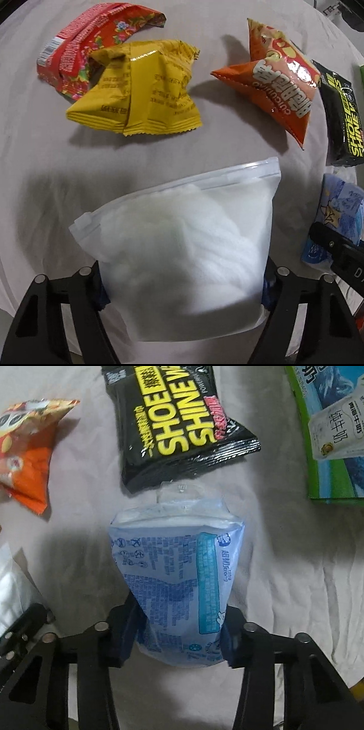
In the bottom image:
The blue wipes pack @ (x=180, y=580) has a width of 6 centimeters.
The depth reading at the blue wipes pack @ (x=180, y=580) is 8 centimeters.
